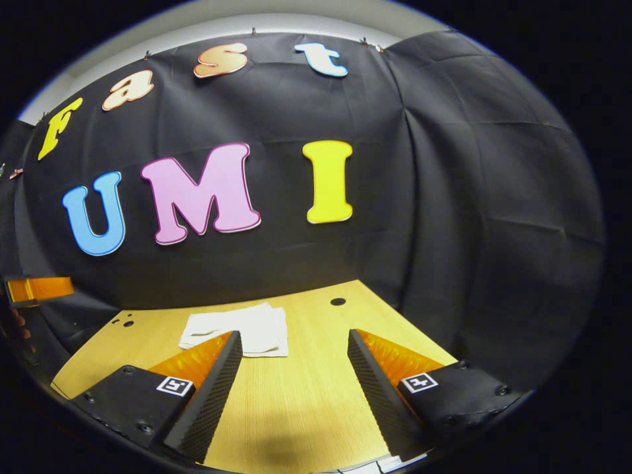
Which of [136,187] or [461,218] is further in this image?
[461,218]

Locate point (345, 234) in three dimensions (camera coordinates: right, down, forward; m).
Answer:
(0.109, -0.012, 0.771)

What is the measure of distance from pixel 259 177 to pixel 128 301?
793 millimetres

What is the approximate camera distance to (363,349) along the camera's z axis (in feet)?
0.366

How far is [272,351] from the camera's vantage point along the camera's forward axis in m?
0.458

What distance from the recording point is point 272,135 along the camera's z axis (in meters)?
0.615

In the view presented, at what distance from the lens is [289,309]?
26.60 inches

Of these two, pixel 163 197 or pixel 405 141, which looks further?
pixel 405 141

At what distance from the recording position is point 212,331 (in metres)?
0.514

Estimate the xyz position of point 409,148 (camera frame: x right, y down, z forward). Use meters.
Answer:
(0.402, -0.416, 0.753)

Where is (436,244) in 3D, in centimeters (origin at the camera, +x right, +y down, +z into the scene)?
(47.2, 3.0, 72.9)

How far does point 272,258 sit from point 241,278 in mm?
142

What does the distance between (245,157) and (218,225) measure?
0.864ft

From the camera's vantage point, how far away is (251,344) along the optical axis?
0.467 meters

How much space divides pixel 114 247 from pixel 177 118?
0.553 metres

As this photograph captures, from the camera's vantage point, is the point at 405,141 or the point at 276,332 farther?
the point at 405,141

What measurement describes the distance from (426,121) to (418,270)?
0.722 metres

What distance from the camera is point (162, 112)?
452mm

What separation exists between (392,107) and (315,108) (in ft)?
1.271

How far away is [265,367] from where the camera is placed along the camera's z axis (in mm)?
402

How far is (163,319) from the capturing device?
0.584 meters
